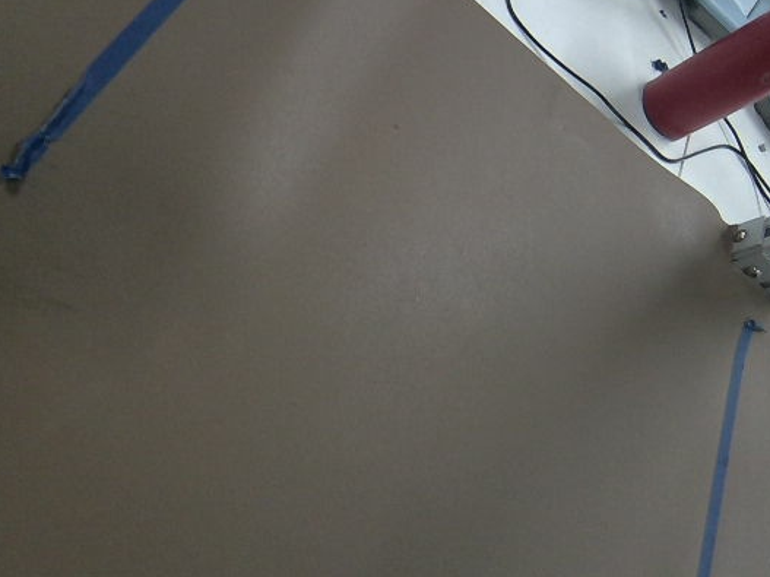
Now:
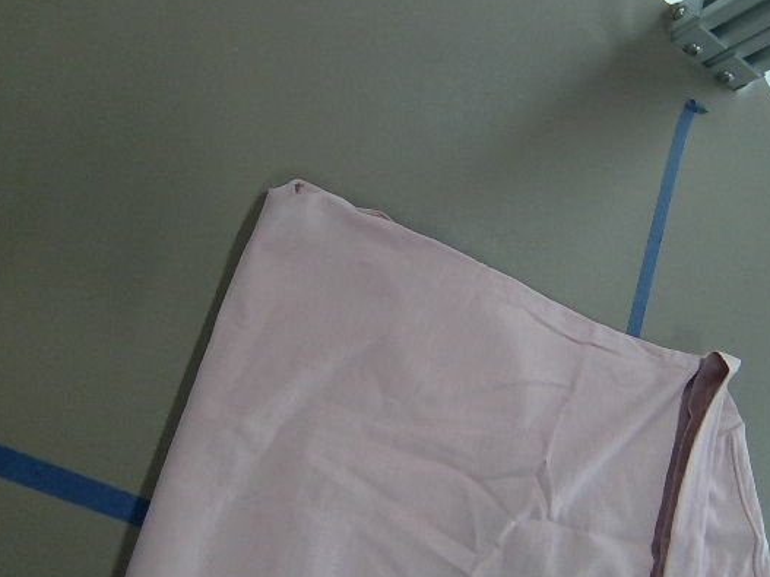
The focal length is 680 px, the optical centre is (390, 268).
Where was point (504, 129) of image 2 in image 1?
[587, 353]
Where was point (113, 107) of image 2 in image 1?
[235, 342]
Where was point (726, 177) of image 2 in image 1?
out of view
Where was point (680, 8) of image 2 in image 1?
[740, 231]
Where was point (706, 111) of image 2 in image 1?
[763, 330]
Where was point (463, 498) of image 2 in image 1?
out of view
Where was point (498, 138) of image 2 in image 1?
[582, 362]
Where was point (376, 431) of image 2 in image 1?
out of view
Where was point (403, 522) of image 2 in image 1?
out of view
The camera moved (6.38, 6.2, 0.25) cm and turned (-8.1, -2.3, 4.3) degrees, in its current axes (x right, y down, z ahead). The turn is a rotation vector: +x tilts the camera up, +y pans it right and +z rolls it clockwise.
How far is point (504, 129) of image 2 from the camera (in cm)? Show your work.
Same point in image 1: (587, 353)
Lens distortion: small
With the camera's turn undone = (587, 353) rotated by (8.1, 2.3, -4.3) degrees = (618, 241)
Parallax in x = 618 - 504 = 114 px
Pixels from centre = 618 - 390 = 228 px
Depth = (focal length × move right - pixels from centre × move ahead) / parallax = (680 × 6.38 - 228 × 0.25) / 114 = (4338.4 - 57) / 114 = 4281.4 / 114 = 37.6 cm
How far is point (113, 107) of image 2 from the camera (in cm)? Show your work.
Same point in image 1: (235, 342)
Lens distortion: small
With the camera's turn undone = (235, 342) rotated by (8.1, 2.3, -4.3) degrees = (267, 256)
Parallax in x = 267 - 113 = 154 px
Pixels from centre = 267 - 390 = -123 px
Depth = (focal length × move right - pixels from centre × move ahead) / parallax = (680 × 6.38 - (-123) × 0.25) / 154 = (4338.4 - (-30.75)) / 154 = 4369.15 / 154 = 28.4 cm
